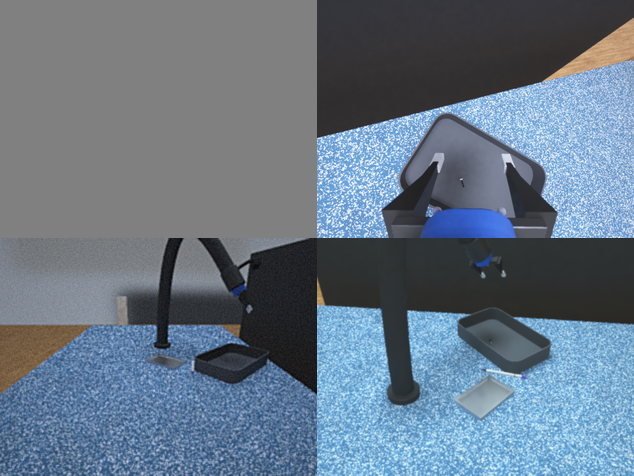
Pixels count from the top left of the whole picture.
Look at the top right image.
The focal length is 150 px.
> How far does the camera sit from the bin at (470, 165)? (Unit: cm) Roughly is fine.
~36 cm
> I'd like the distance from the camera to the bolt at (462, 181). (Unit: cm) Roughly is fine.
~34 cm
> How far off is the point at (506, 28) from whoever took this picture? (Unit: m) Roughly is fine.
~0.42 m
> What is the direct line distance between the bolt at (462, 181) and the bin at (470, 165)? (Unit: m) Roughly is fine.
~0.04 m
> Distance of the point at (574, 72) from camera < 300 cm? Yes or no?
yes
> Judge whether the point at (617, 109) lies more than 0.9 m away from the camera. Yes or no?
no
